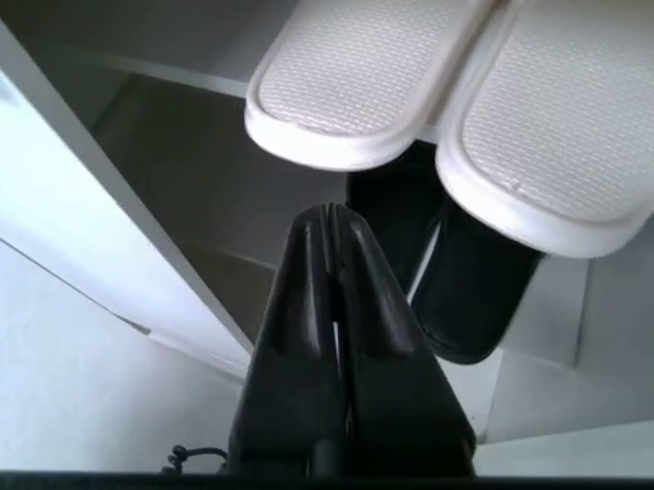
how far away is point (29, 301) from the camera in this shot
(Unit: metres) It's about 0.849 metres away.
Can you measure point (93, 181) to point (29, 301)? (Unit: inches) Roughly 29.2 inches.
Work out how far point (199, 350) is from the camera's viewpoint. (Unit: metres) About 0.672 metres.
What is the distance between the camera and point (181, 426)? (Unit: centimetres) 71.8 centimetres or so.
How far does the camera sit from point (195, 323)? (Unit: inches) 21.5 inches from the camera.
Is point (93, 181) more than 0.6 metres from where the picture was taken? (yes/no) No.
